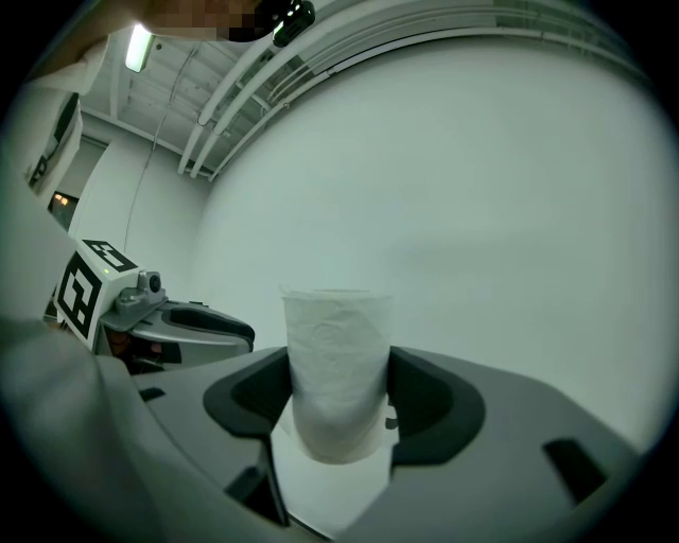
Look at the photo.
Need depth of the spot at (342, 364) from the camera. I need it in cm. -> roughly 8.7cm
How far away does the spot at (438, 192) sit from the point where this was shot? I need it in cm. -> roughly 28.2cm
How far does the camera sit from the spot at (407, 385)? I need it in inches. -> roughly 3.2in
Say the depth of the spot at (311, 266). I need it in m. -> roughly 0.421m
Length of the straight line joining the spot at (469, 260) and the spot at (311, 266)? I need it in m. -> roughly 0.355m
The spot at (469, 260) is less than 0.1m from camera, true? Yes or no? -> no
